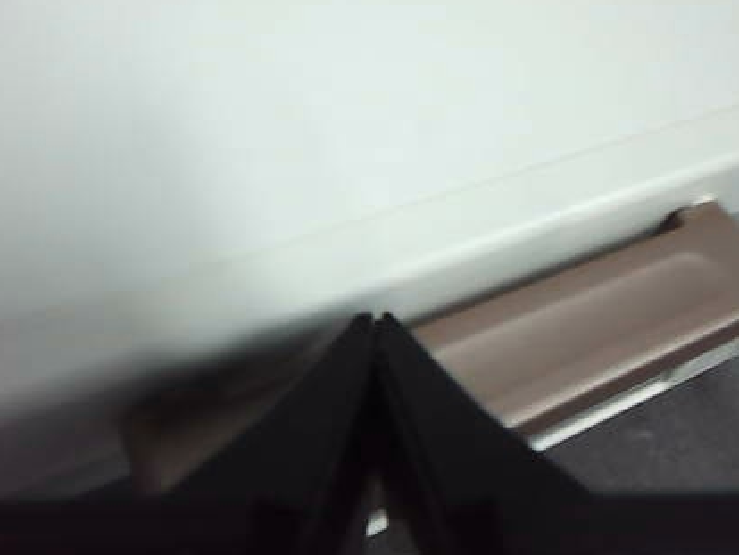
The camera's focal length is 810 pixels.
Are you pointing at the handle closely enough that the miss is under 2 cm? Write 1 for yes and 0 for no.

0

